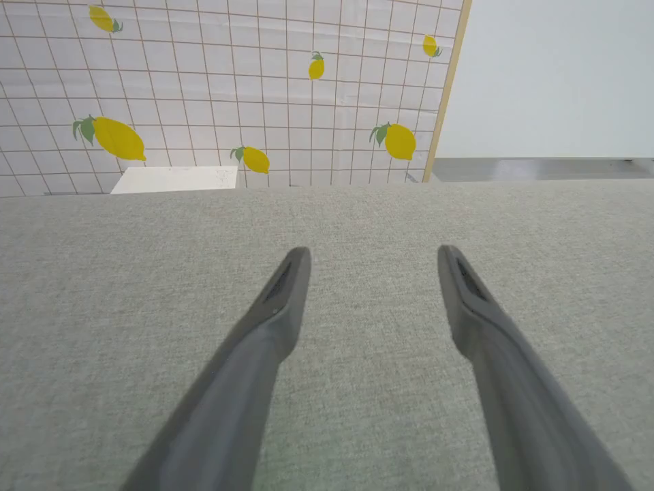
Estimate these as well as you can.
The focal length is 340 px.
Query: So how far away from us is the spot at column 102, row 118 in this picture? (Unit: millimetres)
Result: About 636 millimetres.
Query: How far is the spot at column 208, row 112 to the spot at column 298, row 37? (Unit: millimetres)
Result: About 223 millimetres.
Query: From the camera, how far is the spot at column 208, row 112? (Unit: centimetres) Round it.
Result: 66 centimetres, roughly.
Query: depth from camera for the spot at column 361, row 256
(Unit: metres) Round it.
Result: It's about 0.19 metres away.
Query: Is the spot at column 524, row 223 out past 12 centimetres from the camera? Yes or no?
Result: Yes.
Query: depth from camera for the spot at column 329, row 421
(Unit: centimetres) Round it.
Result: Somewhere near 12 centimetres.
